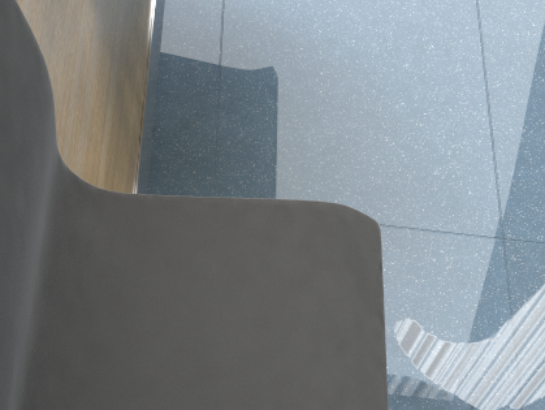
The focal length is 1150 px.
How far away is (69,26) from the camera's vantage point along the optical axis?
160cm

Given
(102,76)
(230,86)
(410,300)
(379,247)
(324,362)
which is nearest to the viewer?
(324,362)

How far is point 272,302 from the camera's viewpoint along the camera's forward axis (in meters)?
1.36

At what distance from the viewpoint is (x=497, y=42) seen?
89.8 inches

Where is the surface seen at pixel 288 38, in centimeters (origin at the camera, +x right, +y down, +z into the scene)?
(3, -31, 220)

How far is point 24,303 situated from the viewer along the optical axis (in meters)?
1.15

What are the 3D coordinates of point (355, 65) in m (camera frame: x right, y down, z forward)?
(0.15, -0.25, 2.18)

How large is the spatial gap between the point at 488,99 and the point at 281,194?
0.46m

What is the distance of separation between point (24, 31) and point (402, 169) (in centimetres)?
99

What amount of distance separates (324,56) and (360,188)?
0.30 meters

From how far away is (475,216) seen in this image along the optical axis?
2.02 metres

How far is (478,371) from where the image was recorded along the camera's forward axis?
5.68 feet

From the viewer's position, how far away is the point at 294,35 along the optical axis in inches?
86.7

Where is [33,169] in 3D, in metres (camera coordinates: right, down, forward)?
(-0.25, -0.04, 1.18)

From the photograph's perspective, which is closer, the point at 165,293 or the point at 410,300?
the point at 165,293

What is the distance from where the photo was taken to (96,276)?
136cm

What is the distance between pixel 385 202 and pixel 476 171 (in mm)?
188

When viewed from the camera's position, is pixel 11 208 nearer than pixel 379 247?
Yes

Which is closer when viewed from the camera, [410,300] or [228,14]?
[410,300]

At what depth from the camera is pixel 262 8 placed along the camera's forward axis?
7.32 ft

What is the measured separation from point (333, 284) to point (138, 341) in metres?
0.24

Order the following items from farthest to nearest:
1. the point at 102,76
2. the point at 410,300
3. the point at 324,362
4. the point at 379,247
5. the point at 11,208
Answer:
the point at 410,300 > the point at 102,76 > the point at 379,247 > the point at 324,362 > the point at 11,208

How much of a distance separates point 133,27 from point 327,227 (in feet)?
2.24
